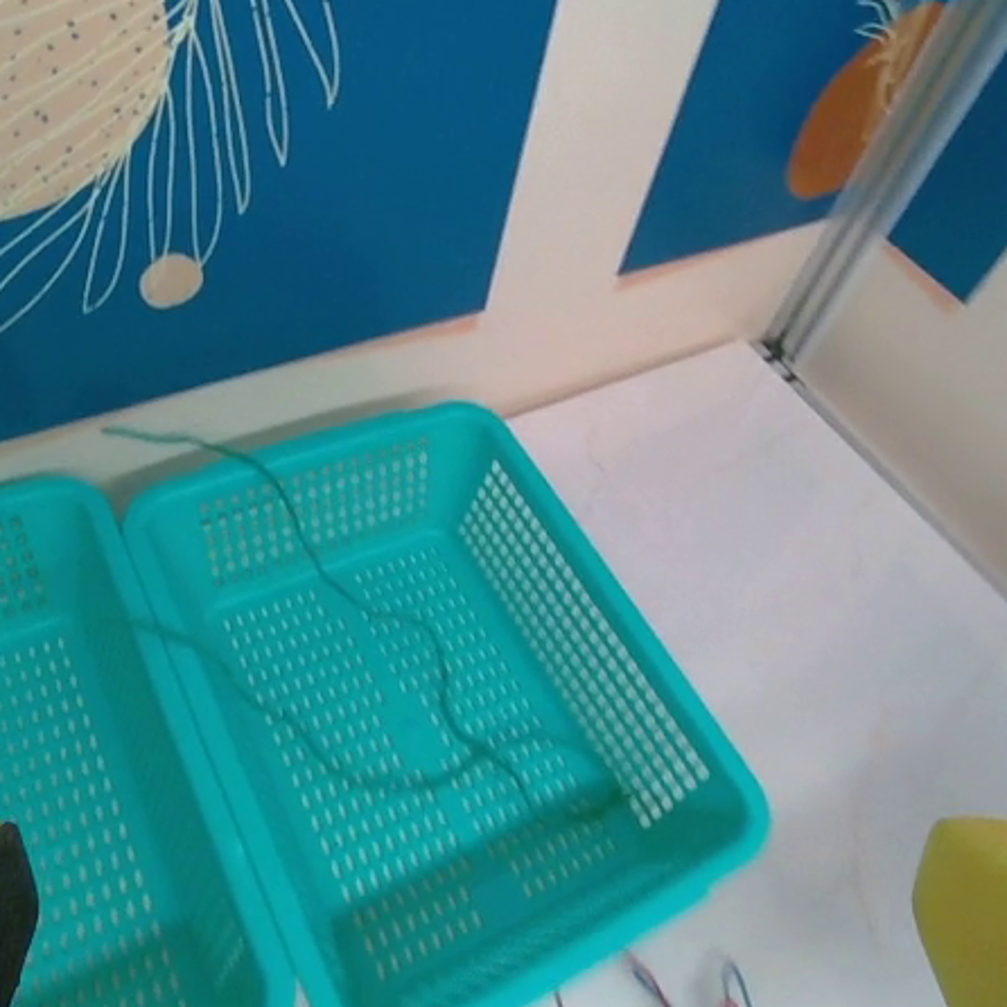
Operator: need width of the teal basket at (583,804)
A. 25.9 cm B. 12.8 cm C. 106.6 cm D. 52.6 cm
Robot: A
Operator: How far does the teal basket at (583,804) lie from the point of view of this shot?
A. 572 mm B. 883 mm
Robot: A
